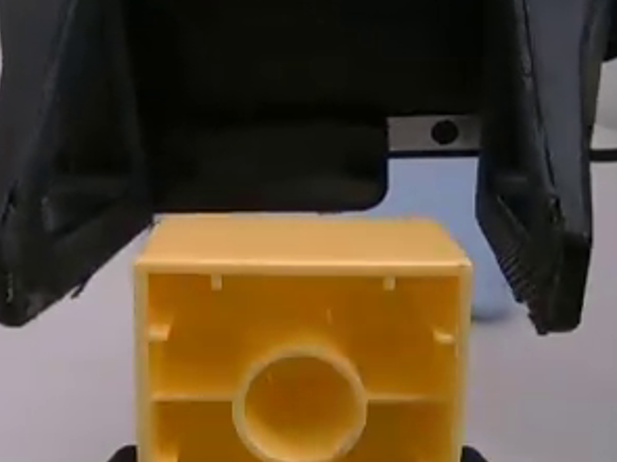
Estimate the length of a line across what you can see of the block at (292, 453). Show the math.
Real size ≈ 3.1 cm
Edges: (141, 453), (456, 453)
Size in pixels = 456 - 141 = 315 px
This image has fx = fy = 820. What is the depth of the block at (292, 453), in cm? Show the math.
Depth = focal length · real size / size in pixels = 820 · 3.1 / 315 = 8.1 cm
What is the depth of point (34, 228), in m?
0.106
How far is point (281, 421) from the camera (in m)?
0.080
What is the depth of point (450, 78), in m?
0.167
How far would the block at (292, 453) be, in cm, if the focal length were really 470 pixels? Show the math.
Depth = focal length · real size / size in pixels = 470 · 3.1 / 315 = 4.6 cm
